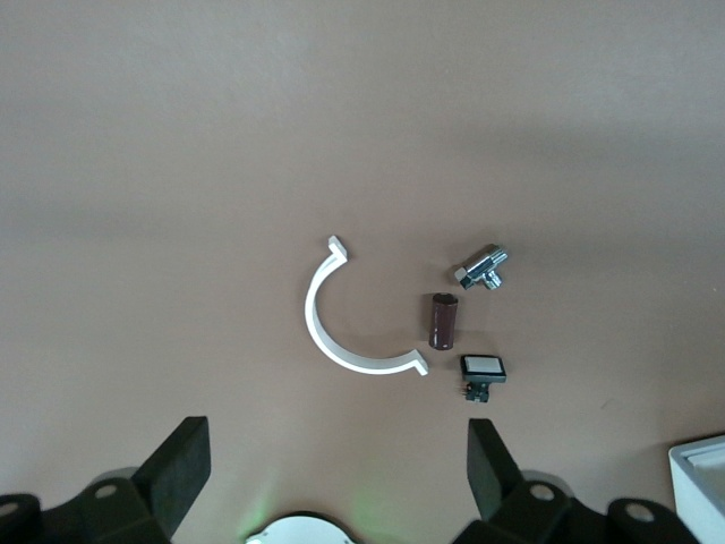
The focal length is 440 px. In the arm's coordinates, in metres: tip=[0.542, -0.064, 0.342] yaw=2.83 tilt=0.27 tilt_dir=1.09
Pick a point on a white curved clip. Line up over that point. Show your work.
White curved clip: pixel (358, 363)
Spot straight below the gripper: (370, 226)
Offset right in the picture ~ -0.016 m
Offset up in the picture ~ -0.169 m
Picture right, in the arm's axes = (cos(yaw), sin(yaw)) = (cos(2.83), sin(2.83)) = (-0.952, 0.307)
Picture up, in the arm's axes = (-sin(yaw), cos(yaw)) = (-0.307, -0.952)
Move = offset right * picture right + offset up * picture up = -0.016 * (-0.952, 0.307) + (-0.169) * (-0.307, -0.952) = (0.067, 0.156) m
Goal = tip + move = (0.542, -0.064) + (0.067, 0.156) = (0.609, 0.092) m
Length of the move = sqrt(0.067**2 + 0.156**2) = 0.170 m
Already lined up (within 0.02 m)? 0.170 >= 0.02, so no
